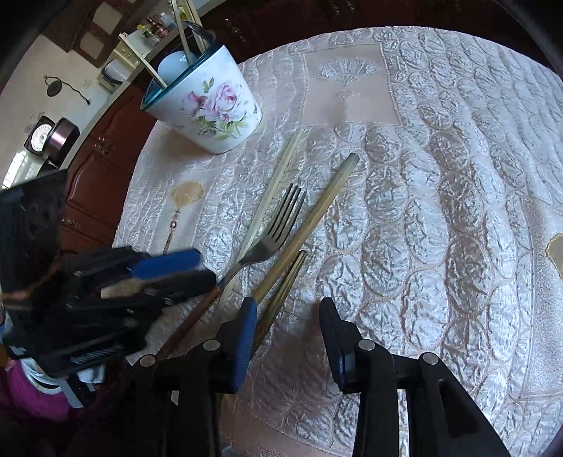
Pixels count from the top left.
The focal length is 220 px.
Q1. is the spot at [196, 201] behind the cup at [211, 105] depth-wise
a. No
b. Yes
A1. b.

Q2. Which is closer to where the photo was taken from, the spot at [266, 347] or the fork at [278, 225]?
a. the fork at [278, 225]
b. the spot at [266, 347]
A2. b.

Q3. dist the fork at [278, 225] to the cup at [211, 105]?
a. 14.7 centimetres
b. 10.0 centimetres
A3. a.

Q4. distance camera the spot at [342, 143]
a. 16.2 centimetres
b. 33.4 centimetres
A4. a.

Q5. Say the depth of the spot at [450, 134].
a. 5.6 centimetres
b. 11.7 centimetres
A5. b.

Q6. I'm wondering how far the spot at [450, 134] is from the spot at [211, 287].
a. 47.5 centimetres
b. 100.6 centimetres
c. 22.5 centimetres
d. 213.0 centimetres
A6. c.

